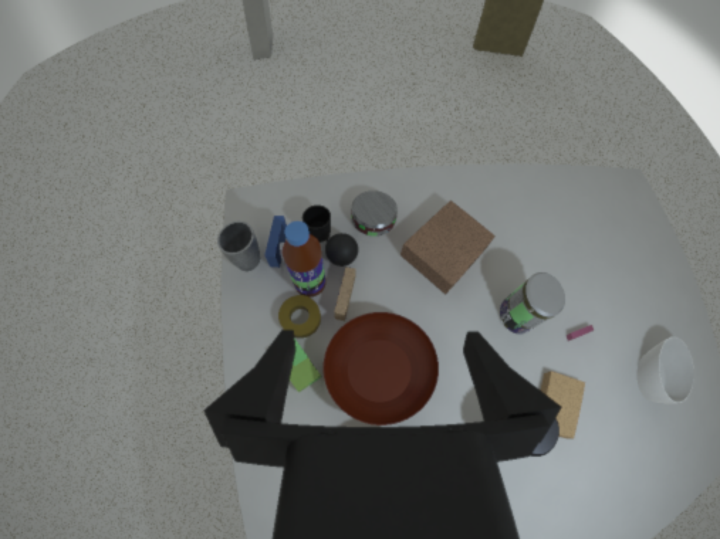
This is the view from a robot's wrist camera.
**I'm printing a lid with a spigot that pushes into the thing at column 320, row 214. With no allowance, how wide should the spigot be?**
1.8 inches.

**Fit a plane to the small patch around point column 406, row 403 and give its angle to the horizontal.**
44°.

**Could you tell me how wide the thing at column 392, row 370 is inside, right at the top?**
6.6 inches.

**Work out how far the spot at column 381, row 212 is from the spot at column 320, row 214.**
4.3 inches.

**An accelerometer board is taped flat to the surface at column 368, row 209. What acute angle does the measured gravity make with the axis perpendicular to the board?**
0°.

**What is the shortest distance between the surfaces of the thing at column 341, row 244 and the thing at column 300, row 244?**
0.7 inches.

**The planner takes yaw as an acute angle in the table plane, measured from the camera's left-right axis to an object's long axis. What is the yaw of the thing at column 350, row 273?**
78°.

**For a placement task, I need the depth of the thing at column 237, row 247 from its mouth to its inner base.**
3.1 inches.

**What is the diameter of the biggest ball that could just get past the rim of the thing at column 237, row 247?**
2.2 inches.

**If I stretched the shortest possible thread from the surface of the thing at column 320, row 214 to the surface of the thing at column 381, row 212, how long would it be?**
1.6 inches.

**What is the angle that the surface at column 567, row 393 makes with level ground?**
0°.

